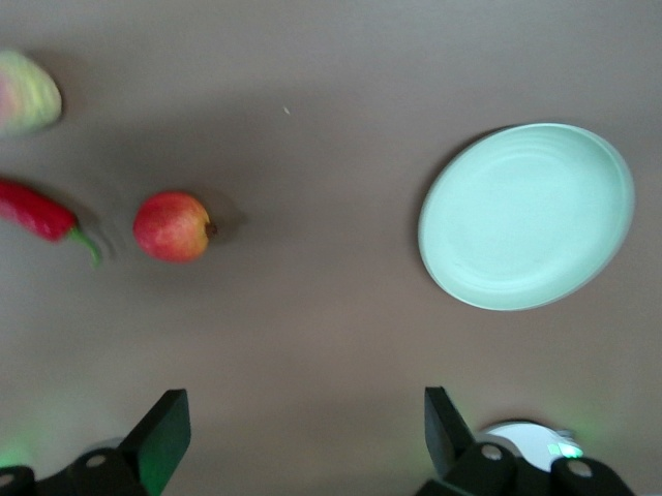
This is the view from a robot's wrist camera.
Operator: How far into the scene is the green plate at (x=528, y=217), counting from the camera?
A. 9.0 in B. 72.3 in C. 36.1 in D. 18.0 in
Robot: D.
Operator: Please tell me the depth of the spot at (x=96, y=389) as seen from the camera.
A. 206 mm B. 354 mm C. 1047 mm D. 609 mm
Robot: D.
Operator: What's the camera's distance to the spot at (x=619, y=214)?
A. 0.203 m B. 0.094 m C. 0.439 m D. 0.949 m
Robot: C.
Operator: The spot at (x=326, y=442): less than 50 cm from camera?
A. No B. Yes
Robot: A.
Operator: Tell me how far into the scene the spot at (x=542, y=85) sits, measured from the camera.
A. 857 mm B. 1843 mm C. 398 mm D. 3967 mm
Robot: C.
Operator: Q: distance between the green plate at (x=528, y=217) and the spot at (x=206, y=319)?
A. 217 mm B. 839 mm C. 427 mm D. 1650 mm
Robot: C.
